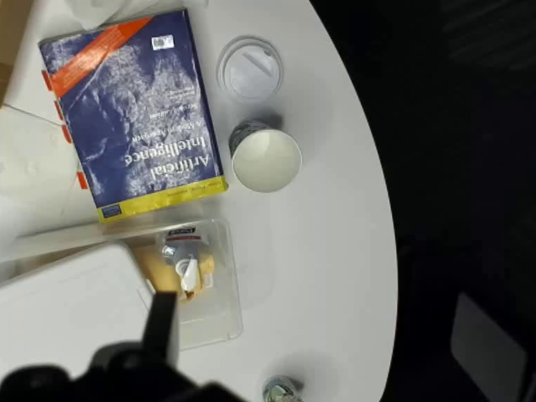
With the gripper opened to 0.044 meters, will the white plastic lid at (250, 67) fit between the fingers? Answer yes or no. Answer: No.
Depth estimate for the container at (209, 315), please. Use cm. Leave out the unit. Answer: 83
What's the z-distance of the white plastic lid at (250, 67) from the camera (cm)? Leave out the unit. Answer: 68
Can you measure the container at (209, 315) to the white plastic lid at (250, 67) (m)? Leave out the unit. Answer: 0.38
